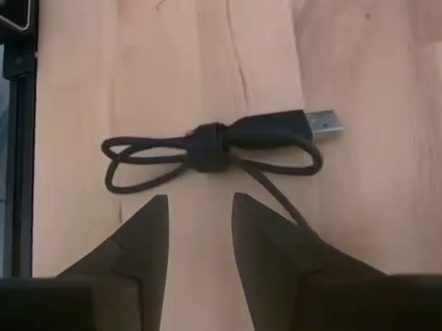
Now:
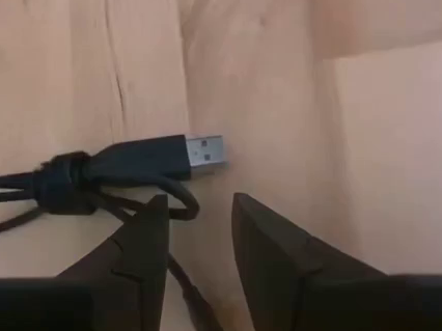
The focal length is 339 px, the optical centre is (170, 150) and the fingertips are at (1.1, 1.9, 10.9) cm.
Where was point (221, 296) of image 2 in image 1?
[337, 241]
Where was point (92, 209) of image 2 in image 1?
[227, 169]
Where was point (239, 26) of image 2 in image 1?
[345, 21]
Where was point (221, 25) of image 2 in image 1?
[329, 21]
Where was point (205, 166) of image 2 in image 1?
[323, 133]
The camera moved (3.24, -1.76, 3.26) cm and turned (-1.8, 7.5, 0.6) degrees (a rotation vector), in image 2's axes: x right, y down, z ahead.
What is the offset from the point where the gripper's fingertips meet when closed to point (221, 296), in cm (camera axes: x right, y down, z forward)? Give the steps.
Match in image 1: (337, 241)
Lens distortion: small
Without the rotation = (337, 241) rotated by (1.8, -7.5, -0.6) degrees = (285, 224)
Parallax in y = 224 - 296 = -72 px
Pixels from centre = 224 - 150 = 74 px
Depth = (focal length * move down - pixels from centre * move ahead) / parallax = (339 * (-1.76) - 74 * 3.26) / (-72) = (-596.64 - 241.24) / (-72) = -837.88 / (-72) = 11.6 cm
Right of the camera = (x - centre x) * depth / focal length = (221 - 170) * 11.6 / 339 = 1.7 cm
Down from the camera = (y - centre y) * depth / focal length = (296 - 150) * 11.6 / 339 = 5.0 cm
Offset = (right, down, depth) - fingertips = (1.7, 5.0, 11.6) - (1.1, 1.9, 10.9) = (0.6, 3.1, 0.7) cm
If I closed now, would that point be between the fingertips? no
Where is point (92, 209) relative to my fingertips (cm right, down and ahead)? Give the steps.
Match in image 1: (227, 169)
Lens distortion: small
Without the rotation = (227, 169) rotated by (1.8, -7.5, -0.6) degrees = (182, 158)
Parallax in x = 182 - 92 = 90 px
Pixels from centre = 182 - 170 = 12 px
Depth = (focal length * move right - pixels from centre * move ahead) / parallax = (339 * 3.24 - 12 * 3.26) / 90 = (1098.36 - 39.12) / 90 = 1059.24 / 90 = 11.8 cm
Right of the camera = (x - centre x) * depth / focal length = (92 - 170) * 11.8 / 339 = -2.7 cm
Down from the camera = (y - centre y) * depth / focal length = (209 - 150) * 11.8 / 339 = 2.1 cm
Offset = (right, down, depth) - fingertips = (-2.7, 2.1, 11.8) - (1.1, 1.9, 10.9) = (-3.8, 0.2, 0.9) cm
If I closed now, would that point be between the fingertips? maybe
